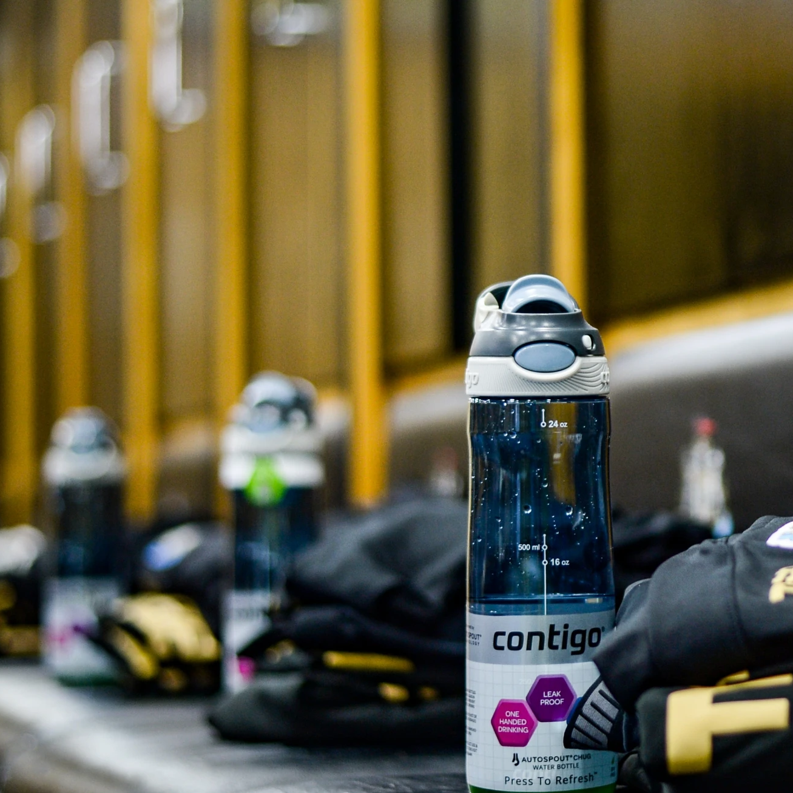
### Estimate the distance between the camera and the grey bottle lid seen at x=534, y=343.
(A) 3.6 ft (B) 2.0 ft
A

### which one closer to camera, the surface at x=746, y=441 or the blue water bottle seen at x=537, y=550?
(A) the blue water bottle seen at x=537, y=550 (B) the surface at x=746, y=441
A

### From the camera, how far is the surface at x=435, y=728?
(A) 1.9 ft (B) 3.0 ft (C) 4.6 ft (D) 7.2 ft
C

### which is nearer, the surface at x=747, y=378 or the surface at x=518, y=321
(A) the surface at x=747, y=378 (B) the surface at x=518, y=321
B

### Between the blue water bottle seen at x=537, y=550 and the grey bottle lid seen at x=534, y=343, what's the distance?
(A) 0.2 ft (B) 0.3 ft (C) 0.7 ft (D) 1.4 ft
B

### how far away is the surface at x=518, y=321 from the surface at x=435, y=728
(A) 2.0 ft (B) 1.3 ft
B

